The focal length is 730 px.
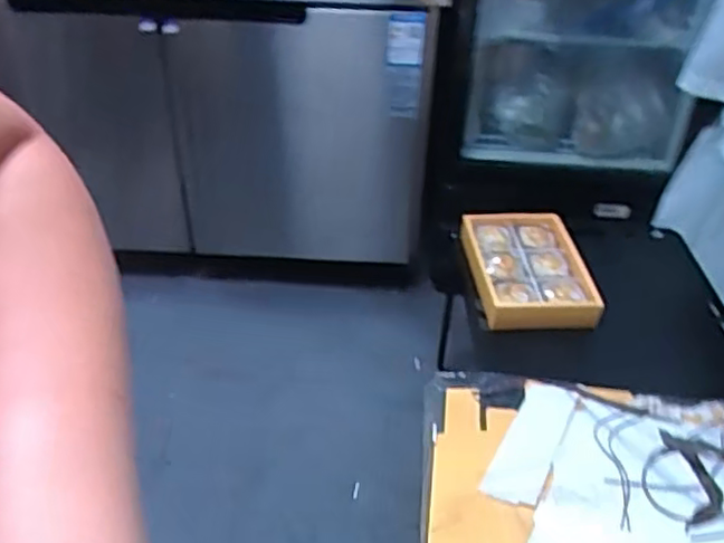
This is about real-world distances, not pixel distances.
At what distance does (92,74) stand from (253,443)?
3.009 feet

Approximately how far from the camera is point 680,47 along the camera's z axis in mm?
1614

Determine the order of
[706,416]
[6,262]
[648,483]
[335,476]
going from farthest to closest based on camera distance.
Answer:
[335,476] → [706,416] → [648,483] → [6,262]

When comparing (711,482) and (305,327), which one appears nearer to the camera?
(711,482)

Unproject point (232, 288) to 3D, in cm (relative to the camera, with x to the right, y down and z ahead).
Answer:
(-35.8, 4.8, 202.7)

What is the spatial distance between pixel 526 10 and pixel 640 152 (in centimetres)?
44.1

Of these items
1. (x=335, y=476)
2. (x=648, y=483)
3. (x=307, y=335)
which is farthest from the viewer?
(x=307, y=335)

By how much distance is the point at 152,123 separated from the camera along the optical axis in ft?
5.81

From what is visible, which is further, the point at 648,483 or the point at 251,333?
the point at 251,333

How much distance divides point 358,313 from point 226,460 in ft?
1.90

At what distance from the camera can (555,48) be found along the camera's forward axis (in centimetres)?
178.9

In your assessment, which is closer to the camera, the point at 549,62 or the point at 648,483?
the point at 648,483

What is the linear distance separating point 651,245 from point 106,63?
126.9 cm

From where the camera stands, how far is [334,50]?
155.3cm

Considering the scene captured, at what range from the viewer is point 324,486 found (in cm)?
152.3

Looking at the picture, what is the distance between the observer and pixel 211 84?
167.1cm

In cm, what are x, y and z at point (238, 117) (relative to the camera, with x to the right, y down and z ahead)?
(-29.3, -36.4, 173.4)

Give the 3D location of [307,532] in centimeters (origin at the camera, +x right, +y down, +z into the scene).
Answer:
(-10.6, 51.2, 143.4)

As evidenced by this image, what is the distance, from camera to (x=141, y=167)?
1855mm

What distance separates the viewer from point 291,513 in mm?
1474

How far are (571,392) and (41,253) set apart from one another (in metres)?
0.98

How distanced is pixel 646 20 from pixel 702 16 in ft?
0.38

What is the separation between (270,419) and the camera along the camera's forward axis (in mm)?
1651
